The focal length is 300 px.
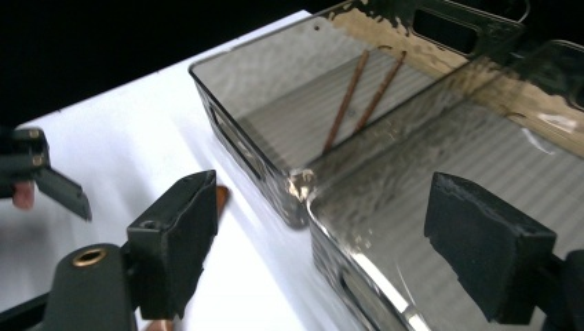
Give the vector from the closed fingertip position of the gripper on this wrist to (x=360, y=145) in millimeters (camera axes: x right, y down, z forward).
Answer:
(37, -20, 88)

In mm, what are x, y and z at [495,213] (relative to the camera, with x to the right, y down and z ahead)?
(47, 11, 69)

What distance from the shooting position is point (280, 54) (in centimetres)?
31.1

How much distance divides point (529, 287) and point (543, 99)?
282 mm

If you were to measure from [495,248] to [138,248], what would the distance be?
0.257 feet

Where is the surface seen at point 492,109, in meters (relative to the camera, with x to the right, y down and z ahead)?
(0.176, -0.049, 0.261)

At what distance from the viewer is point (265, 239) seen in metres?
0.236

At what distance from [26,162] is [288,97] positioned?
237 millimetres

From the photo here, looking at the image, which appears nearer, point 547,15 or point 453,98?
point 453,98

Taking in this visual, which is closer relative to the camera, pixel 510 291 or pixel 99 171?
pixel 510 291

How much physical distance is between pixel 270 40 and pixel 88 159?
22.5cm

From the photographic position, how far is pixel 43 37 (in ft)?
1.367

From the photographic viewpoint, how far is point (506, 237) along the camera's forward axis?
64 mm

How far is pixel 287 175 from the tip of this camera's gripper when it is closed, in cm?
6.7

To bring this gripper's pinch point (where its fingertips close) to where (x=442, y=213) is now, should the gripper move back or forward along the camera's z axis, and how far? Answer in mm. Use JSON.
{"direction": "back", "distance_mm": 25}

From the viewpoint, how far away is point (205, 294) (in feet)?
0.699

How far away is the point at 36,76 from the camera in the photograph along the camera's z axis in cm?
43.2

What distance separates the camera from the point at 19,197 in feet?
0.651

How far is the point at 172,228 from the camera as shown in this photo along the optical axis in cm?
6.4

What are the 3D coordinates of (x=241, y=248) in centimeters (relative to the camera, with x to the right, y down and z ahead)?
(-3.9, 6.5, 23.3)

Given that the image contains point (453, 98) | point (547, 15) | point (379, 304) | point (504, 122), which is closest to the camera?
point (379, 304)

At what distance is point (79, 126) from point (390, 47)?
393mm

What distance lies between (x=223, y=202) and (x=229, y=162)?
49 millimetres

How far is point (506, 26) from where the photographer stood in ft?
0.879

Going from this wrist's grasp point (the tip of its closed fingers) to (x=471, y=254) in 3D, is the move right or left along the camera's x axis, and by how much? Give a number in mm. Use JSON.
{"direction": "right", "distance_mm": 37}

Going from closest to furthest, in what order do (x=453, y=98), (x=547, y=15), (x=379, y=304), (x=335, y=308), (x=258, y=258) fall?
(x=379, y=304)
(x=335, y=308)
(x=258, y=258)
(x=453, y=98)
(x=547, y=15)

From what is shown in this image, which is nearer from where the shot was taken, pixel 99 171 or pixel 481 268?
pixel 481 268
